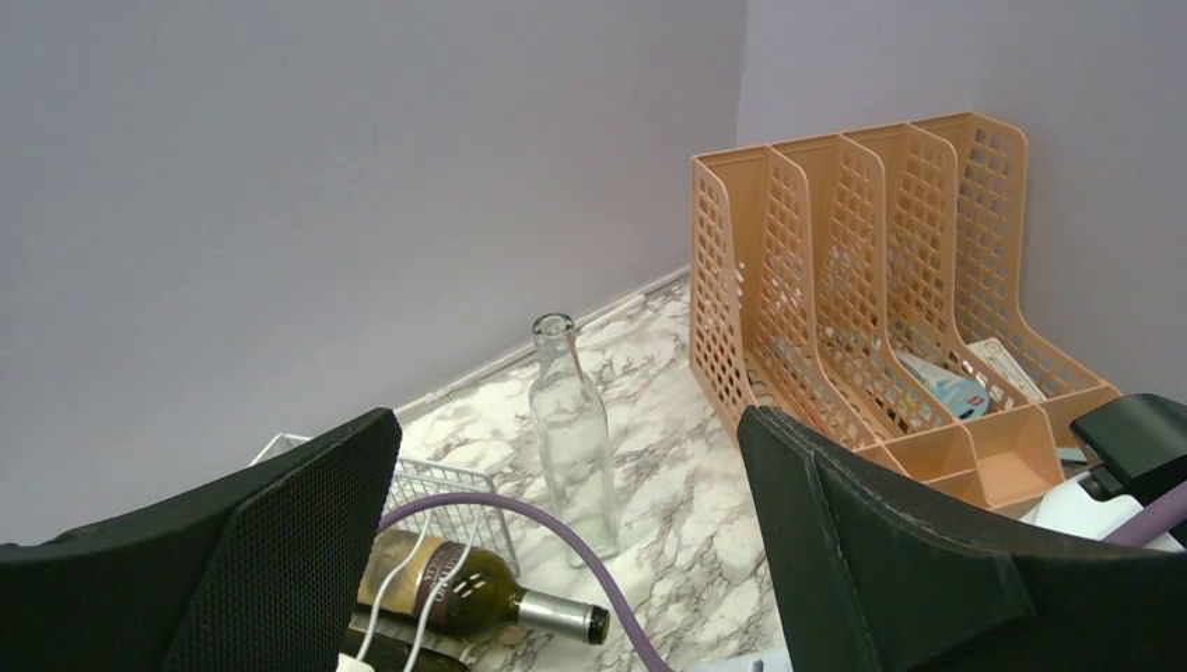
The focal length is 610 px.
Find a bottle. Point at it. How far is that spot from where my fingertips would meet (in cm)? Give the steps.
Where the fingertips would meet: pixel (569, 420), depth ≈ 14.9 cm
Bottle: pixel (566, 405), depth ≈ 45.3 cm
Ahead = object depth − fingertip depth = 45.3 − 14.9 = 30.4 cm
Right of the fingertips ≈ -1.7 cm
Down from the fingertips ≈ 2.7 cm
Straight-line distance = √(ahead² + right² + down²) = √(30.4² + (-1.7)² + 2.7²) = 30.6 cm
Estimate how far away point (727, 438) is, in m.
0.675
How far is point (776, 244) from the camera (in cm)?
65.4
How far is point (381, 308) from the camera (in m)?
0.686
